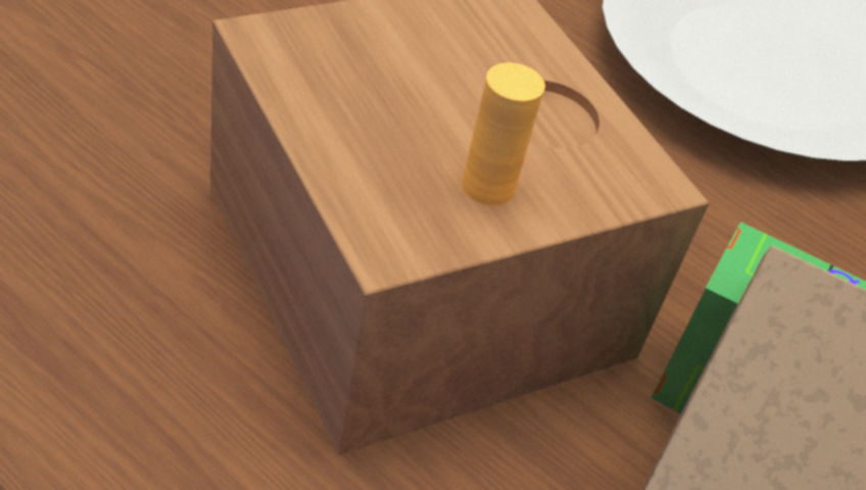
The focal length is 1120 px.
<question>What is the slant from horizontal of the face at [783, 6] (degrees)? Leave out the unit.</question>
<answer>26</answer>
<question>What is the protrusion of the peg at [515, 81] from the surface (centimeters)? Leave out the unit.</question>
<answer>4</answer>
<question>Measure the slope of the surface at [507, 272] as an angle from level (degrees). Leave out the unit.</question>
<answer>90</answer>
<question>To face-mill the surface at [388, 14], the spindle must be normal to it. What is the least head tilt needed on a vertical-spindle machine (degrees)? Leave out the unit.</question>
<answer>0</answer>
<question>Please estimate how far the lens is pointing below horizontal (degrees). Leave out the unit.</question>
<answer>46</answer>
